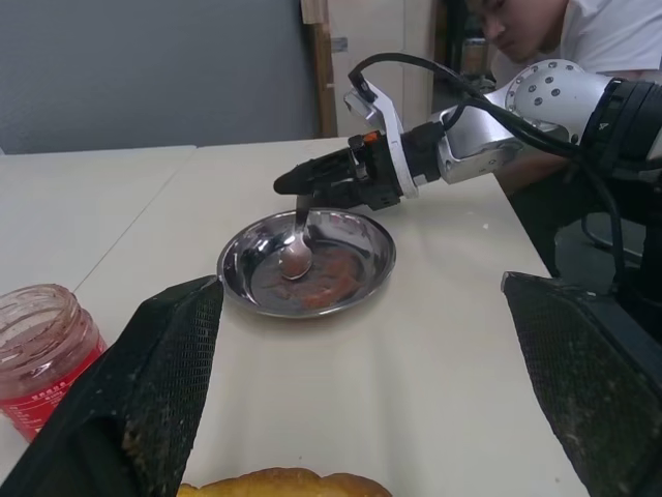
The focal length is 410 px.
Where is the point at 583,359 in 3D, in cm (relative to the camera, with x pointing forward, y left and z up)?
(7.1, -4.4, -1.8)

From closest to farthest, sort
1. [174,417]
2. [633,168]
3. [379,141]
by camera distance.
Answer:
1. [174,417]
2. [633,168]
3. [379,141]

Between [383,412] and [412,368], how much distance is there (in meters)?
0.037

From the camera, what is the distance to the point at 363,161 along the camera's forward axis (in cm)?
34.2

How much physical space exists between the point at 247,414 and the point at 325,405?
4.5 centimetres

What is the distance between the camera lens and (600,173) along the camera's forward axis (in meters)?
0.277

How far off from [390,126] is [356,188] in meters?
0.059

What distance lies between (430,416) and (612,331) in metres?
0.178

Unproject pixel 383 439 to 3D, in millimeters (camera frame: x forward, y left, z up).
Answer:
(218, -28, -99)

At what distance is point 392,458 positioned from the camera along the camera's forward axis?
209mm

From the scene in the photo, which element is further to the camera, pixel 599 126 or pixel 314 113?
pixel 314 113

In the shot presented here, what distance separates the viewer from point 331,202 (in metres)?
0.369

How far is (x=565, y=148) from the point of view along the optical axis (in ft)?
0.913

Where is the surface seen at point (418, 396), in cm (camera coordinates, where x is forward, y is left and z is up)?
(23.8, -5.1, -8.2)

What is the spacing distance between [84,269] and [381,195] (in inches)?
10.91

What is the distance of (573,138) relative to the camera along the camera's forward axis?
28.4 cm

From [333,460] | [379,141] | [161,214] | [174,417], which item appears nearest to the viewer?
[174,417]

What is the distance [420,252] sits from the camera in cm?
35.1

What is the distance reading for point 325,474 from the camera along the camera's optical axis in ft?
0.669

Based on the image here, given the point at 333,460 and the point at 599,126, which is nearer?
the point at 333,460

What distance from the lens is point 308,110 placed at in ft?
2.887

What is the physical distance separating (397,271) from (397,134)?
0.359 ft

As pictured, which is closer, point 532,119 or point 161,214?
point 532,119
